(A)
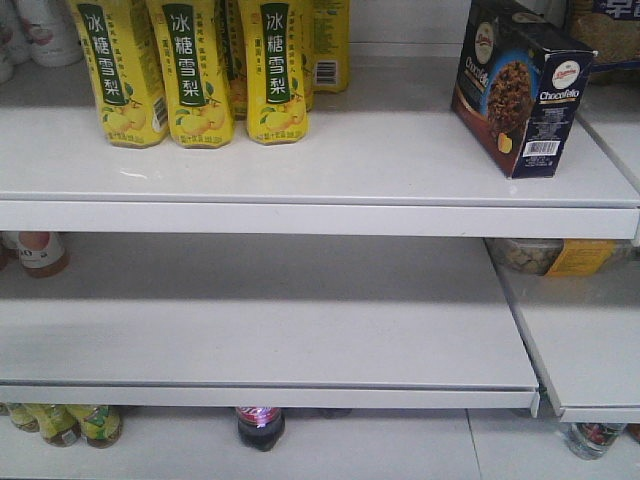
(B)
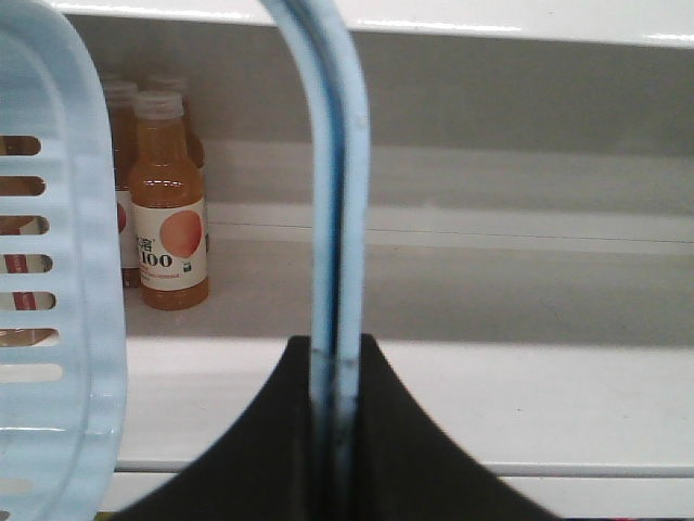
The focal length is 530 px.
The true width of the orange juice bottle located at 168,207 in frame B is 6.3 cm.
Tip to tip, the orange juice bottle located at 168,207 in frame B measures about 20.6 cm.
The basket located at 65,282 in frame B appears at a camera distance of 24.8 cm.
